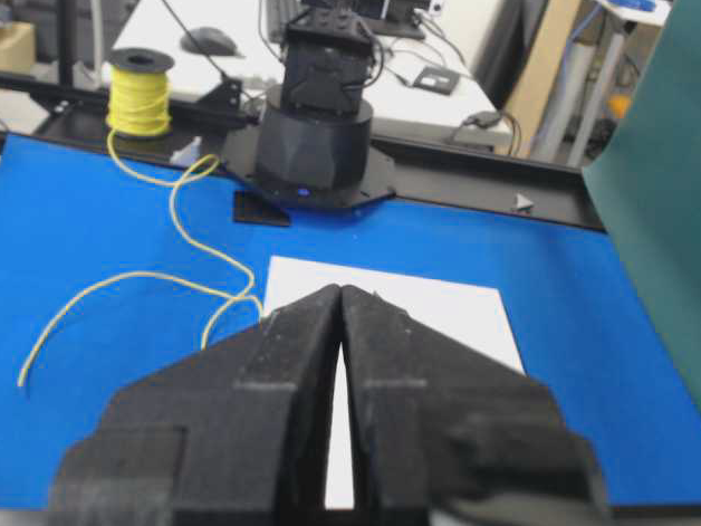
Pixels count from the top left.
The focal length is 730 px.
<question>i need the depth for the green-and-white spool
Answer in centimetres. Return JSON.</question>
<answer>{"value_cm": null}</answer>
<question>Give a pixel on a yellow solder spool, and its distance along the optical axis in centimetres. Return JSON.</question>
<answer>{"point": [143, 93], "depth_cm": 83.2}</answer>
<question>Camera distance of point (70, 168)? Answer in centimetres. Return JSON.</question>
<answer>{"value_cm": 76.6}</answer>
